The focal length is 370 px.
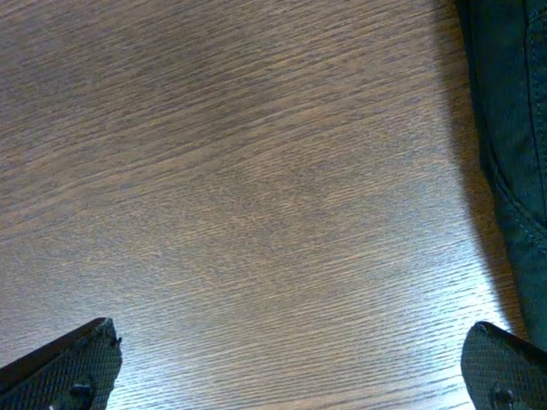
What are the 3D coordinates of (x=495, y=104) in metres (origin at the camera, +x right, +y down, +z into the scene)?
(0.097, -0.044, 0.156)

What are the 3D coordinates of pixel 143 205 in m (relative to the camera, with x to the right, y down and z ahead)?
(-0.070, 0.000, 0.204)

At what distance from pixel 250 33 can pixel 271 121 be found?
43 millimetres

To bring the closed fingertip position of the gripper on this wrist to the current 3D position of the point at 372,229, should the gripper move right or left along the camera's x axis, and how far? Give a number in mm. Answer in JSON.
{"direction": "right", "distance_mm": 47}

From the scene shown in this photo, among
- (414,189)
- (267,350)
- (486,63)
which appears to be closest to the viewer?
(486,63)

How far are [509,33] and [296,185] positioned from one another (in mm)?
115

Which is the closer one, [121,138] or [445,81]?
[445,81]

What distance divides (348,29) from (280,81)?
40 mm

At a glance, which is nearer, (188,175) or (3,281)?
(188,175)

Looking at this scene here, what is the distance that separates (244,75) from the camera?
184mm

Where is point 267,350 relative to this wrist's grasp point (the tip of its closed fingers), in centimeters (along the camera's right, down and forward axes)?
(-0.8, 4.8, 11.5)

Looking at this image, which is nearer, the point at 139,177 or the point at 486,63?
the point at 486,63

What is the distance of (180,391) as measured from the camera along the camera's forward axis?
0.728 ft

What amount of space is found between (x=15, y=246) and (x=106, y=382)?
0.550 feet

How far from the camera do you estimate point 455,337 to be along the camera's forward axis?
194 millimetres

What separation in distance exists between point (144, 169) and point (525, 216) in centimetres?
19.0

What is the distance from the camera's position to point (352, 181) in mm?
187

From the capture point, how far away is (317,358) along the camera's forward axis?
20.7cm

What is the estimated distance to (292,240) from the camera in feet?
0.645

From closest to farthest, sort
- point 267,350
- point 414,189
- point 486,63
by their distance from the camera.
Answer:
point 486,63, point 414,189, point 267,350

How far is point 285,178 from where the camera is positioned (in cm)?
19.1

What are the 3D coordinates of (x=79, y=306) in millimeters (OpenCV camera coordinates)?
(-113, 60, 220)

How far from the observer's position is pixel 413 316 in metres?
0.195

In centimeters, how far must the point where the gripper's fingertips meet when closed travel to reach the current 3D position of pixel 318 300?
10.9

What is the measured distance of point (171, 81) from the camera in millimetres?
190

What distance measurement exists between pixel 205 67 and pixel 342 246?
0.115 m

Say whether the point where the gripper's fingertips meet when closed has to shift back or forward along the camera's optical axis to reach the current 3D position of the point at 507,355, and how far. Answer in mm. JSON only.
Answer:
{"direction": "back", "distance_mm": 20}
